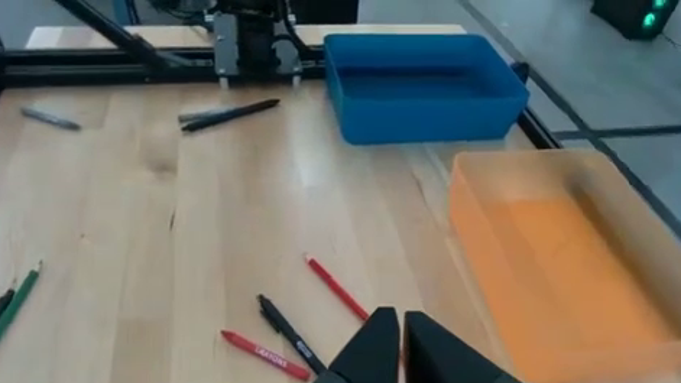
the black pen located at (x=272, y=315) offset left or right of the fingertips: Left: 83 mm.
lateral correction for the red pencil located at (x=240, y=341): Left.
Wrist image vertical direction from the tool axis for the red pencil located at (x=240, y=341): Down.
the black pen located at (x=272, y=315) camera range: 427 mm.
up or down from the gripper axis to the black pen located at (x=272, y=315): Down.
